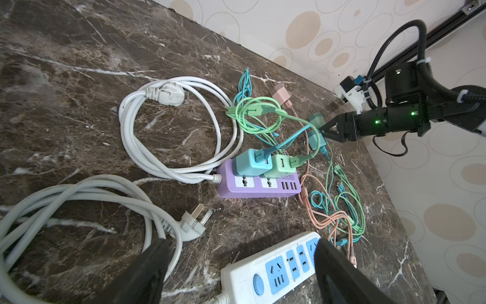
Say the move that gets the fingers lined up with the white power strip at column 257, row 280.
For a straight-on approach to the white power strip at column 257, row 280, shift the end effector 2.2 centimetres right and 13.7 centimetres down.
remaining end effector advance to the white power strip at column 257, row 280?
Depth-wise, along the approach, the white power strip at column 257, row 280 lies in front of the fingers by 5.9 centimetres.
Is the purple power strip at column 235, row 187 still farther away than 11 centimetres along the line the tool tip is pointing? True or false?
true
